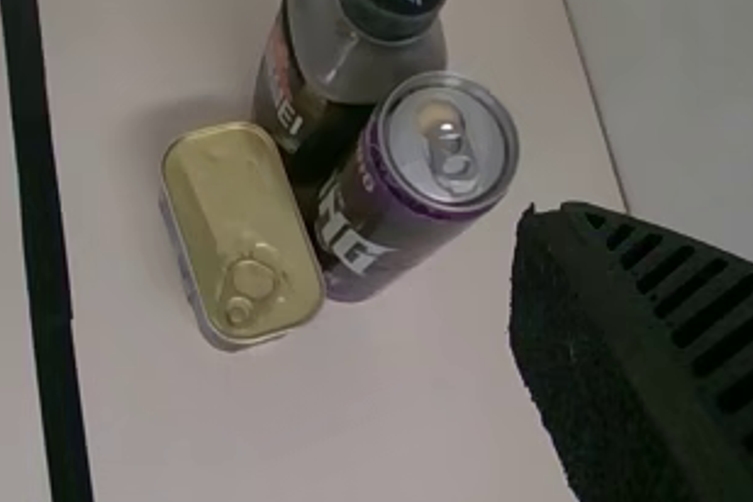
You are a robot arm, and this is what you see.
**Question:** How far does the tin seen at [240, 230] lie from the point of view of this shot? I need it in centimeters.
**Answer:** 43.5

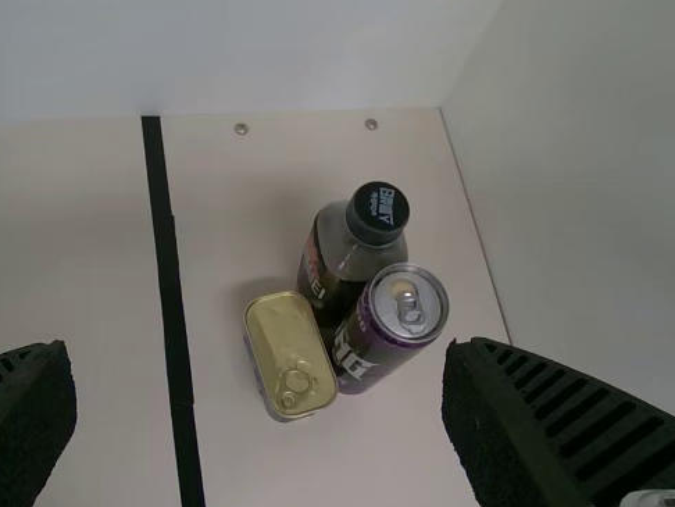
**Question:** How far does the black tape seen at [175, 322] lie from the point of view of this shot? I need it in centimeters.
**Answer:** 47.7

